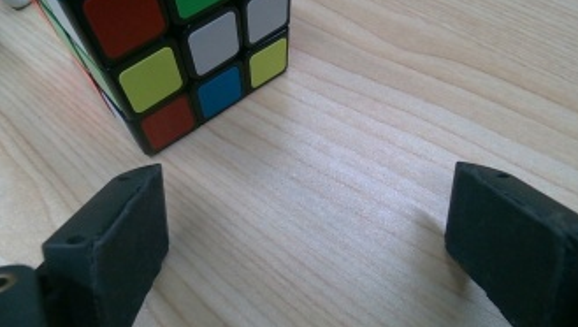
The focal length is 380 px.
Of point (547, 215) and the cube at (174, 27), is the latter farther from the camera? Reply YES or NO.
YES.
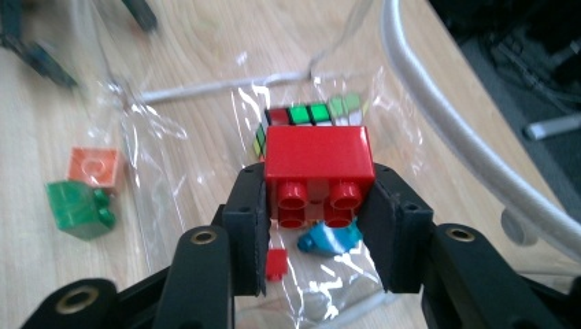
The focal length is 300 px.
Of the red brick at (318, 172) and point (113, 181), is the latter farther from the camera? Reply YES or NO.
YES.
